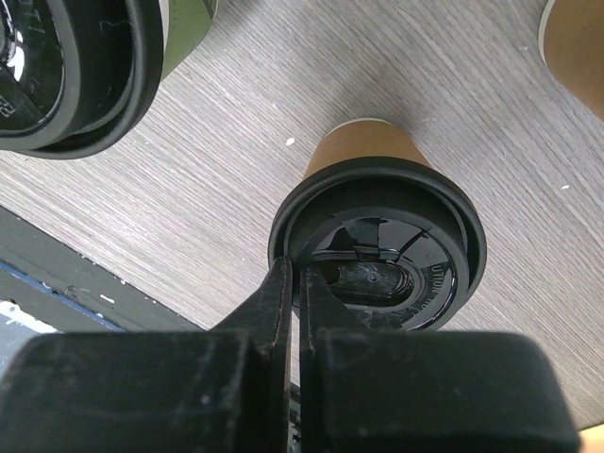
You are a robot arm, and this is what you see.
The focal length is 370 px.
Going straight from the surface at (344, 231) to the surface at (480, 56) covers 13.3 cm.
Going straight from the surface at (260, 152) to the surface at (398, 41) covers 10.1 cm.
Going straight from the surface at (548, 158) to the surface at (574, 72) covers 8.3 cm.
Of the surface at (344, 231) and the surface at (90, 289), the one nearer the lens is the surface at (344, 231).
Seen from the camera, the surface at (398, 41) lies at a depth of 19.0 cm.
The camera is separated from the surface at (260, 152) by 23.2 cm.
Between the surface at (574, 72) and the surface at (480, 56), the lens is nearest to the surface at (574, 72).
